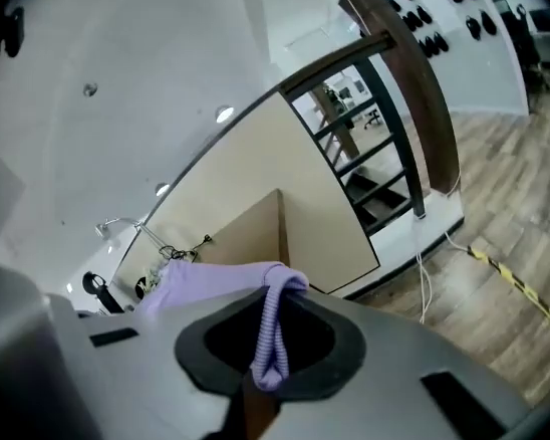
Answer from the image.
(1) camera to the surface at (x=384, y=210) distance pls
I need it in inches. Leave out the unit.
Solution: 49.2
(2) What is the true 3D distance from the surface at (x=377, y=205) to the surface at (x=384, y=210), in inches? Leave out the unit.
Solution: 4.3
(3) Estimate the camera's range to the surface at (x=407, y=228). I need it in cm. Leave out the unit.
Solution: 69.0
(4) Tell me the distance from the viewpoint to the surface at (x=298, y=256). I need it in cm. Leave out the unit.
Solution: 64.5
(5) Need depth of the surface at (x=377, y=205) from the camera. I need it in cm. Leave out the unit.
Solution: 134.0
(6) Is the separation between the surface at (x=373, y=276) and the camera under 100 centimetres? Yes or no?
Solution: yes
